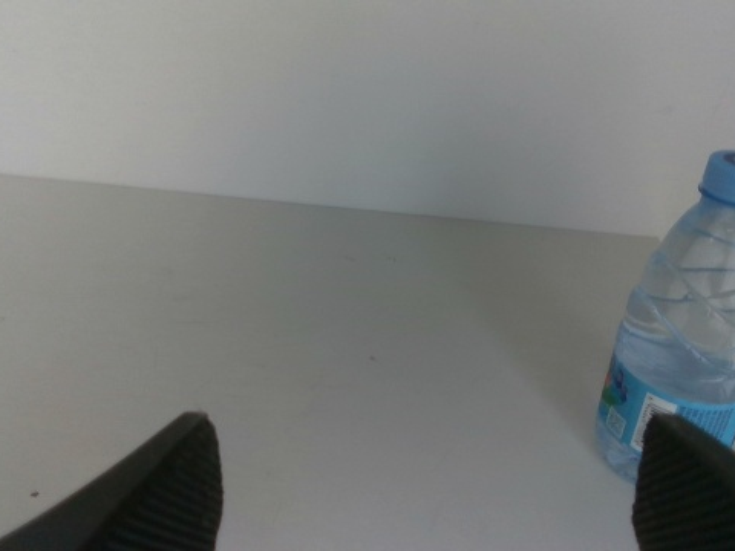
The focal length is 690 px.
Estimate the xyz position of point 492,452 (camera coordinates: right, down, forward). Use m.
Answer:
(0.065, 0.092, 0.360)

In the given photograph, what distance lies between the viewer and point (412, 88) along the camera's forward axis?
55.2cm

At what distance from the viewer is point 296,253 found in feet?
1.76

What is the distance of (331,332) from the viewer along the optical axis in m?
0.45

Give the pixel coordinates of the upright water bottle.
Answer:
[695, 320]

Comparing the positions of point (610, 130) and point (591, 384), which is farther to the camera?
point (610, 130)

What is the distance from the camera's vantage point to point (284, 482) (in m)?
0.33

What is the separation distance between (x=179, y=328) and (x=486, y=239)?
26.8cm

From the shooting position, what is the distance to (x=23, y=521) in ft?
1.00

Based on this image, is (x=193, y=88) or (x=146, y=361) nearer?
(x=146, y=361)

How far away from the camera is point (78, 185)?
2.006ft

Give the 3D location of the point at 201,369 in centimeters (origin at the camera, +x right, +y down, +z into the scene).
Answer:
(-9.5, 5.4, 40.4)

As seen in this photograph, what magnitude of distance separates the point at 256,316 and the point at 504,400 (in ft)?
0.56

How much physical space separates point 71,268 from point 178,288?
79 millimetres

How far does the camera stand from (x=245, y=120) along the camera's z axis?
580 mm

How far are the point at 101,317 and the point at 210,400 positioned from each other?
11.0cm

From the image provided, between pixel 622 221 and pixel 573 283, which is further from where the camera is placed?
pixel 622 221

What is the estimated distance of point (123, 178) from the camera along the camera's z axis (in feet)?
2.04
